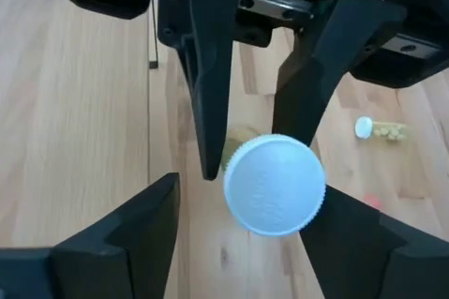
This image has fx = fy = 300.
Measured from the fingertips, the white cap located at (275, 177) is 36 mm away.
